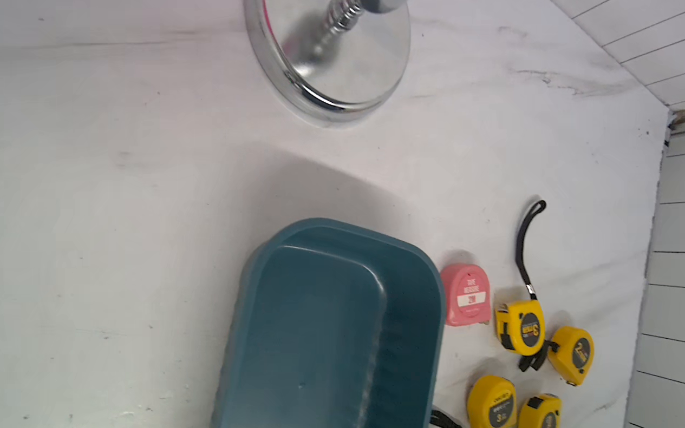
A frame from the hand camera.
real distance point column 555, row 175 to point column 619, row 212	17 centimetres.
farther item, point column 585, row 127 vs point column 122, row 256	Point column 585, row 127.
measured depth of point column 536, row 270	48 centimetres.
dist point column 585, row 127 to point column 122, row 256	58 centimetres.
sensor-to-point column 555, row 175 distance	51 centimetres.
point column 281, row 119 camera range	30 centimetres.
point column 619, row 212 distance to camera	60 centimetres.
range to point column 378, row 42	33 centimetres.
